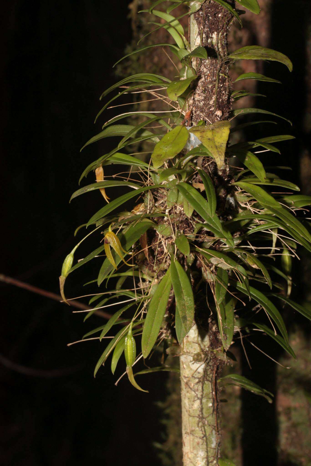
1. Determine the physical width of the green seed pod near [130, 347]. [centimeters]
0.8 centimetres
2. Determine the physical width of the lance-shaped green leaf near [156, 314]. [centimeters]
1.1 centimetres
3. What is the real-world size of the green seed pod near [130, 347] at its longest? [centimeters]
3.0 centimetres
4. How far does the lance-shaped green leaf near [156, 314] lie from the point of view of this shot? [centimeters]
35.2 centimetres
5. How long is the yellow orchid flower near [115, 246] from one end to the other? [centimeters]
2.8 centimetres
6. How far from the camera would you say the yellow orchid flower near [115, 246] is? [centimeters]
34.4 centimetres
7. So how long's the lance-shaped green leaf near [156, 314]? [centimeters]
6.0 centimetres
